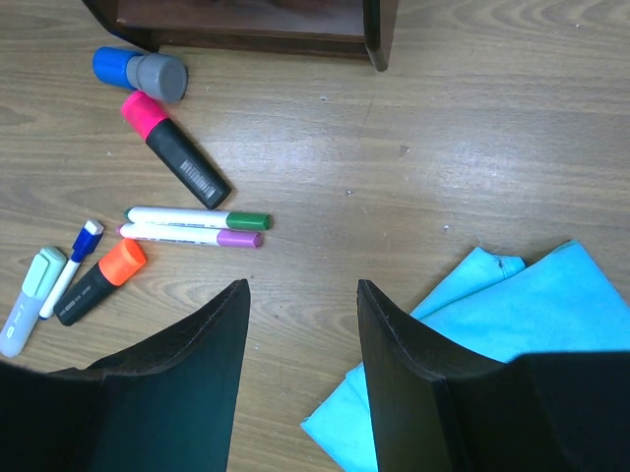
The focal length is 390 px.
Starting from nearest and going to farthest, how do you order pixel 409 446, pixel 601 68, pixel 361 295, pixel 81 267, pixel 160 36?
pixel 409 446, pixel 361 295, pixel 601 68, pixel 160 36, pixel 81 267

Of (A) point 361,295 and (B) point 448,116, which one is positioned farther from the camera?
(B) point 448,116

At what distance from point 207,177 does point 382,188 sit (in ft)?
0.420

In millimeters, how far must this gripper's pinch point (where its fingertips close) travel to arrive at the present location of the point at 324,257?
135

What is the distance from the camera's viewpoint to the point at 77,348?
13.81 inches

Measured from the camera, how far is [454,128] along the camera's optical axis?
25.2 cm

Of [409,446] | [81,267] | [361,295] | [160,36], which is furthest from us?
[81,267]

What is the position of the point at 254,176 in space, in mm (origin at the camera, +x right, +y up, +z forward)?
(-47, 46, 290)

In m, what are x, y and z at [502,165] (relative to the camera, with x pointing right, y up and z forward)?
(0.119, 0.047, 0.247)

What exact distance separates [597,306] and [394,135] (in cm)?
16.1

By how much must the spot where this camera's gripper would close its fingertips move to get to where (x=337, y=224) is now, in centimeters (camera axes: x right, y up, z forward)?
(2.0, 2.9, 12.9)

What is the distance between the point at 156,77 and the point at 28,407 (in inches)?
10.74

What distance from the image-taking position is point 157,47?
0.295 m

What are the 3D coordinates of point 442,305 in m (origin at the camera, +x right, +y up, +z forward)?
(0.081, -0.044, 0.250)

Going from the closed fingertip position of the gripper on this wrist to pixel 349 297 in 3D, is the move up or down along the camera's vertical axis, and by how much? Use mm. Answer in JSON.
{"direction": "down", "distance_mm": 24}

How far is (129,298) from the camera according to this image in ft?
1.084

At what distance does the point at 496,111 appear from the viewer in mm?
244

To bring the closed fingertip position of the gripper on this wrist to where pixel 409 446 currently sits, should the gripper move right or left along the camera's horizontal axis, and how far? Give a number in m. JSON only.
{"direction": "right", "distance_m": 0.022}

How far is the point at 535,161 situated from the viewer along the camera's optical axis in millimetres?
242

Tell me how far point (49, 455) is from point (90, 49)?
0.360 m

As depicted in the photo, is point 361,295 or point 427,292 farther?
point 427,292

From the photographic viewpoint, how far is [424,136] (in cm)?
25.7

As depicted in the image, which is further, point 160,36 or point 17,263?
point 17,263

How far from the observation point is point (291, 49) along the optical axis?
0.271m

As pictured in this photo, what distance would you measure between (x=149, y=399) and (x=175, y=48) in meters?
0.301

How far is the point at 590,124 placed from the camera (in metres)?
0.232

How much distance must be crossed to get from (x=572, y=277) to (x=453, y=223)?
2.97 inches
